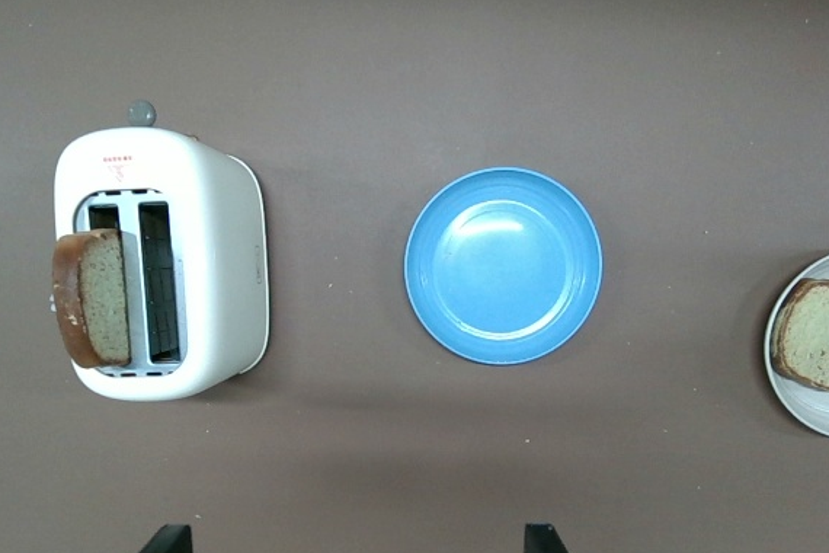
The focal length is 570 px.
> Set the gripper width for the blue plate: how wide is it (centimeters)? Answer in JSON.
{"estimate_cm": 19.7}
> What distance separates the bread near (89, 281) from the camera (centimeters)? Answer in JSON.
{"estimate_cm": 40.5}
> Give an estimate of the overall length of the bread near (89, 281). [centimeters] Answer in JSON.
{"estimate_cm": 9.8}
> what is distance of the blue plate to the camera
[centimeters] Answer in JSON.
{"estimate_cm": 58.1}
